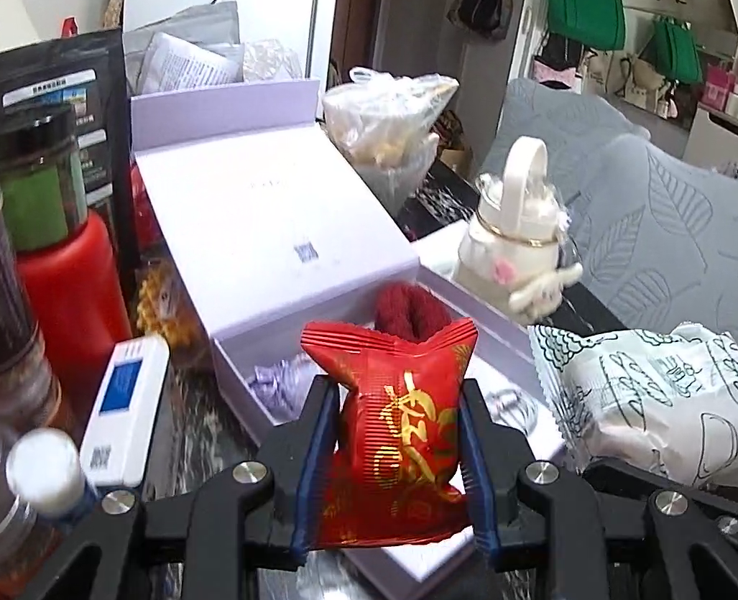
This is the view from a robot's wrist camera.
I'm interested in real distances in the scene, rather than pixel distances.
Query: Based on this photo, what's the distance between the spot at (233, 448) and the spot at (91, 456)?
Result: Approximately 12.1 centimeters.
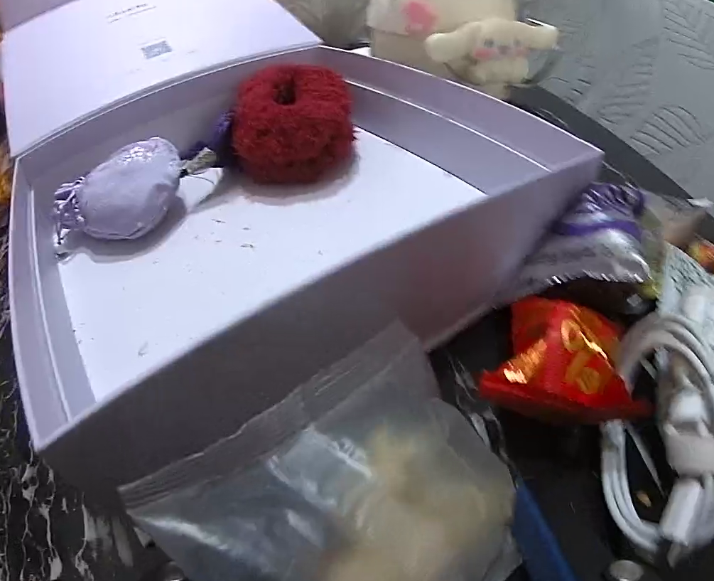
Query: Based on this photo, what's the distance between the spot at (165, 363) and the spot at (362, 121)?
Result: Approximately 24.4 centimeters.
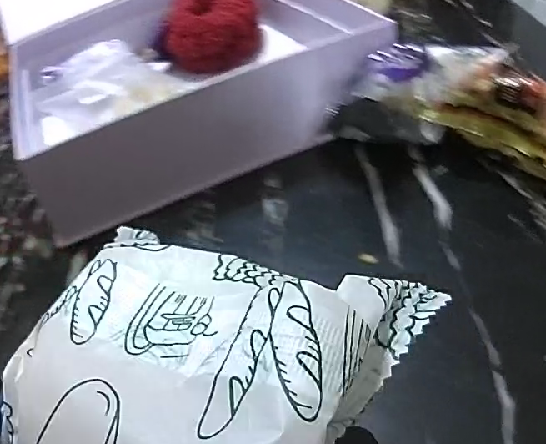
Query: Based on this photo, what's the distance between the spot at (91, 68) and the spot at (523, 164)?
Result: Approximately 29.2 centimeters.
